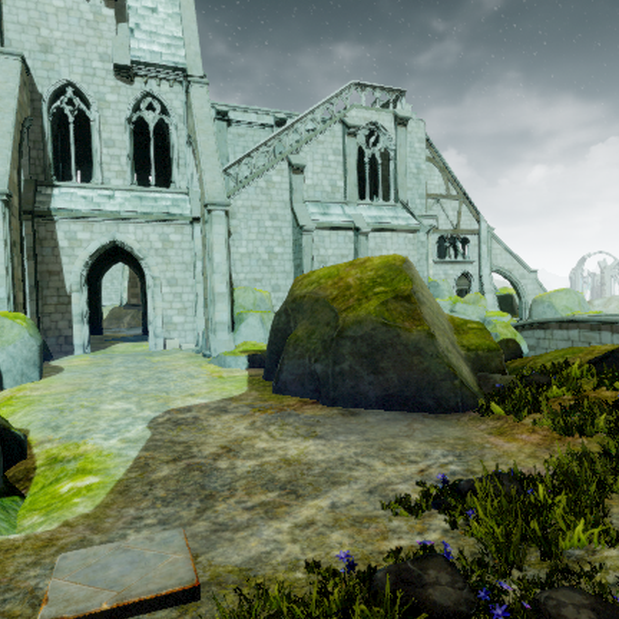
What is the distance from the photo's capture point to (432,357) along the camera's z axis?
925 centimetres

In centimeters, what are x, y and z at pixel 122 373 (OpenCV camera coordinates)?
(-576, 197, 1433)

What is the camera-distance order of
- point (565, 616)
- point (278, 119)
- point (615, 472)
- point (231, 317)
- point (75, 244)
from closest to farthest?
point (565, 616) < point (615, 472) < point (231, 317) < point (75, 244) < point (278, 119)

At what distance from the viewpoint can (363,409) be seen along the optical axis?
9162 mm

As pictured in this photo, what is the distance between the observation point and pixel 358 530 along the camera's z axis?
4.38m

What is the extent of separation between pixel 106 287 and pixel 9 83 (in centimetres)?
3883

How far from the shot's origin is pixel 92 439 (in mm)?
7814

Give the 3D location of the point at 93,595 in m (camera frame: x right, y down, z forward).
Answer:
(-1.48, 1.97, 3.20)

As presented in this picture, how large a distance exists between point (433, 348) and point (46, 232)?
1667cm

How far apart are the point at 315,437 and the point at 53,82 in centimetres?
1978

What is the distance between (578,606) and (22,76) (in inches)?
881

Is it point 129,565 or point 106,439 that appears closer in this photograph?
point 129,565

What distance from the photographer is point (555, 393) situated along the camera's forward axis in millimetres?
8051

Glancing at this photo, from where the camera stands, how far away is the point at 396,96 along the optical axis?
1052 inches

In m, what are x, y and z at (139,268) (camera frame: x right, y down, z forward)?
(-11.07, -2.68, 30.32)

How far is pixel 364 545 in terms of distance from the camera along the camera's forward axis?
4.06 meters

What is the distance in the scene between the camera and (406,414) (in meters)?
8.64

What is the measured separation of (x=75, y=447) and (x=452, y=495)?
593 centimetres

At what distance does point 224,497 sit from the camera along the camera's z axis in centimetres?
537

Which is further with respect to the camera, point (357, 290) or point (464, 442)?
point (357, 290)

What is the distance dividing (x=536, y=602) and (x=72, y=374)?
47.4ft

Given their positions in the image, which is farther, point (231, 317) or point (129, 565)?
point (231, 317)

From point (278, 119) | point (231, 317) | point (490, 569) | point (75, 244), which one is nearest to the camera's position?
point (490, 569)
